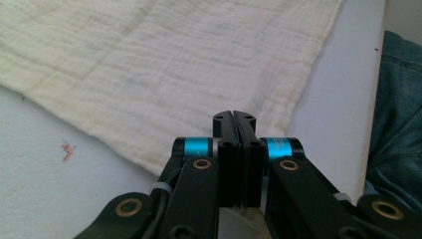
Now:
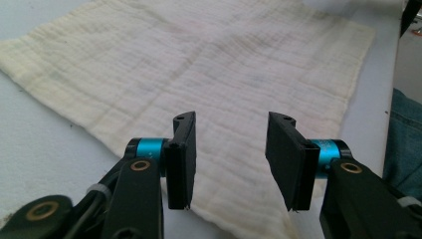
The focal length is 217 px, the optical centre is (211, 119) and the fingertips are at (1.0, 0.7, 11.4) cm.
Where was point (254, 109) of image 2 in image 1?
[215, 57]
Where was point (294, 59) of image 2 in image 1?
[264, 2]
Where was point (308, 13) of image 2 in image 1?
out of view
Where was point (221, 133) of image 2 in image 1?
[177, 86]
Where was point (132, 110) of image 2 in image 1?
[79, 71]
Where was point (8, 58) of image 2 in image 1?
out of view
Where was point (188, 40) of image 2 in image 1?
out of view
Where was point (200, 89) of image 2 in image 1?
[155, 42]
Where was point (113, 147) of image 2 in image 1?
[56, 110]
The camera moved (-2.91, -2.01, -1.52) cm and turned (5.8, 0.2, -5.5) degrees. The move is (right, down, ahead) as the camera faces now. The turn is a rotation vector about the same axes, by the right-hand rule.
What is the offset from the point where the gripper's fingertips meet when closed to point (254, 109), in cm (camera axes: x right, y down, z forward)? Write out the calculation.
Match in image 1: (215, 57)
Lens distortion: small
With the camera's turn undone = (215, 57) rotated by (-5.8, -0.2, 5.5) degrees = (219, 81)
Shift in x = 219 - 254 = -35 px
Pixels from centre = 219 - 211 = 8 px
Depth = (focal length * move right - pixels from centre * move ahead) / shift = (217 * (-2.91) - 8 * (-1.52)) / (-35) = (-631.47 - (-12.16)) / (-35) = -619.31 / (-35) = 17.7 cm
Right of the camera = (x - centre x) * depth / focal length = (254 - 211) * 17.7 / 217 = 3.5 cm
Down from the camera = (y - centre y) * depth / focal length = (109 - 119) * 17.7 / 217 = -0.8 cm
From the fingertips = (right, down, depth) - fingertips = (3.5, -0.8, 17.7) - (1.0, 0.7, 11.4) = (2.5, -1.5, 6.3) cm
If I closed now, would that point be between the fingertips? no
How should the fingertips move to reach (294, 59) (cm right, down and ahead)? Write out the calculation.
Match in image 1: (264, 2)
Lens distortion: small
With the camera's turn undone = (264, 2) rotated by (-5.8, -0.2, 5.5) degrees = (270, 34)
Shift in y = 34 - 59 = -25 px
Pixels from centre = 34 - 119 = -85 px
Depth = (focal length * move down - pixels from centre * move ahead) / shift = (217 * (-2.01) - (-85) * (-1.52)) / (-25) = (-436.17 - 129.2) / (-25) = -565.37 / (-25) = 22.6 cm
Right of the camera = (x - centre x) * depth / focal length = (294 - 211) * 22.6 / 217 = 8.6 cm
Down from the camera = (y - centre y) * depth / focal length = (59 - 119) * 22.6 / 217 = -6.2 cm
From the fingertips = (right, down, depth) - fingertips = (8.6, -6.2, 22.6) - (1.0, 0.7, 11.4) = (7.6, -6.9, 11.2) cm
If I closed now, would that point be between the fingertips? no
